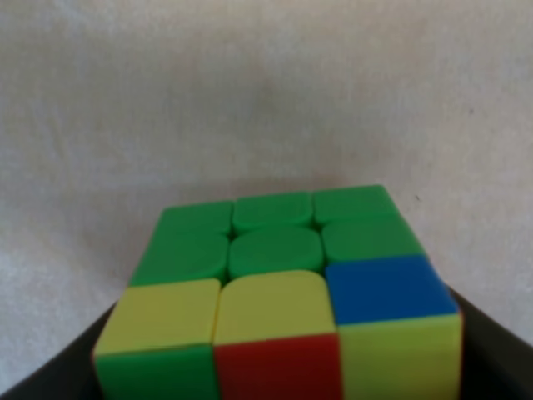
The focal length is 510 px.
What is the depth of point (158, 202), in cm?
15.7
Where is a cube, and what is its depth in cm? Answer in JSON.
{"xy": [276, 339], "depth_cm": 7.3}
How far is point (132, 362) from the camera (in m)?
0.074
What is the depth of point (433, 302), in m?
0.076
